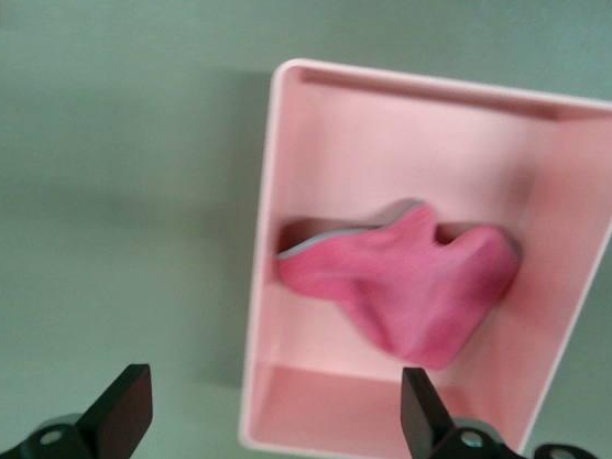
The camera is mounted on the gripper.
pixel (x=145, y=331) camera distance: 45.6 centimetres
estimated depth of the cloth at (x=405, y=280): 35.3 centimetres
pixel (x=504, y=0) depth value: 32.9 centimetres
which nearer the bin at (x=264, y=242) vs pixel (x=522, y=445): the bin at (x=264, y=242)
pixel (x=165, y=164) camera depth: 39.0 centimetres
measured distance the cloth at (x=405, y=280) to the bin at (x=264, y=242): 12.5 centimetres
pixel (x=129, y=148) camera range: 38.5 centimetres
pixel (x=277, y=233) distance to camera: 38.1 centimetres
